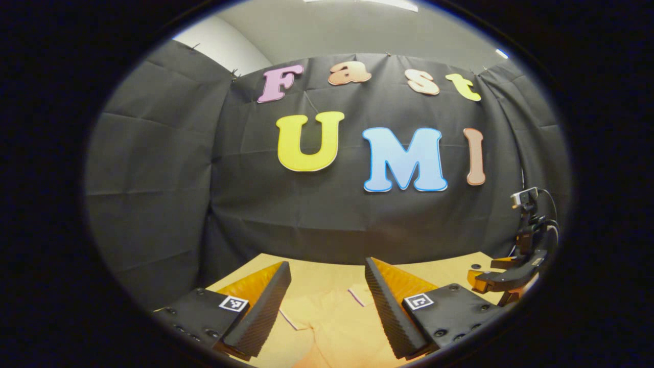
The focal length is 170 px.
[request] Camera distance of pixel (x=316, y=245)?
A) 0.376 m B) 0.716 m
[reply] B
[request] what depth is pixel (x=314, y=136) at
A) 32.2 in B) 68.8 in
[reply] A
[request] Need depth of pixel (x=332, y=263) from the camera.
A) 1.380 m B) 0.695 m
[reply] B
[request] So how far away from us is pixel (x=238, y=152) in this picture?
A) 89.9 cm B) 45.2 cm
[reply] A
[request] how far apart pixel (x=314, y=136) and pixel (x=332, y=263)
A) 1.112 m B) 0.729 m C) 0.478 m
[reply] B
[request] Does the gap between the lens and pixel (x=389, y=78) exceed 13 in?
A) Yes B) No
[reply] A
